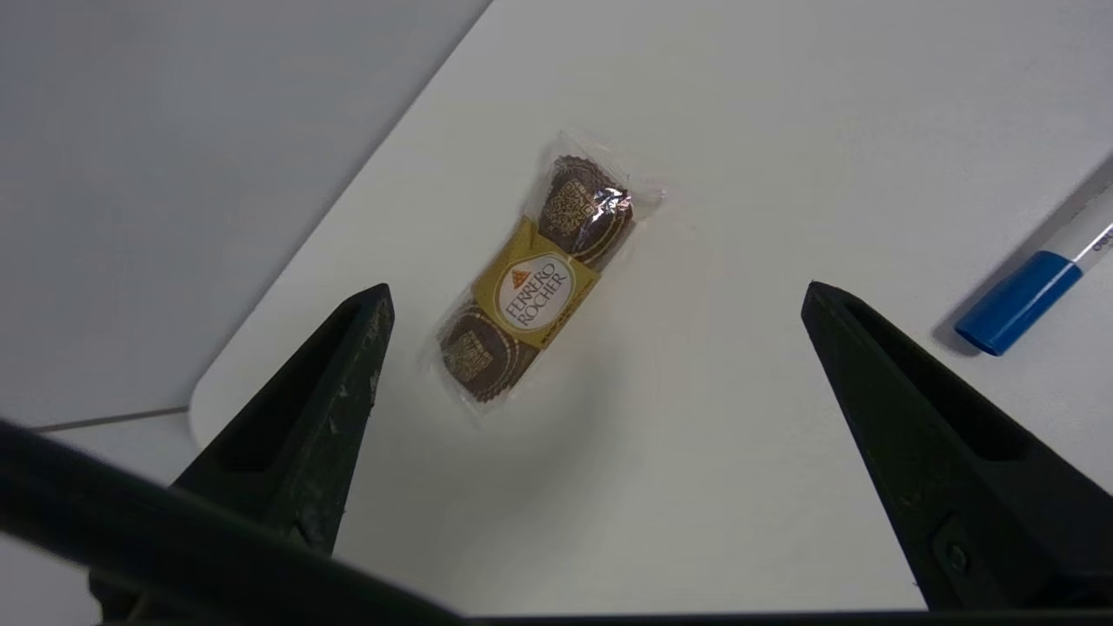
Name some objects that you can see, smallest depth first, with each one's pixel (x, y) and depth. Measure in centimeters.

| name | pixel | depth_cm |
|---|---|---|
| blue and white marker | [999, 318] | 19.9 |
| ferrero rocher chocolate pack | [557, 251] | 23.0 |

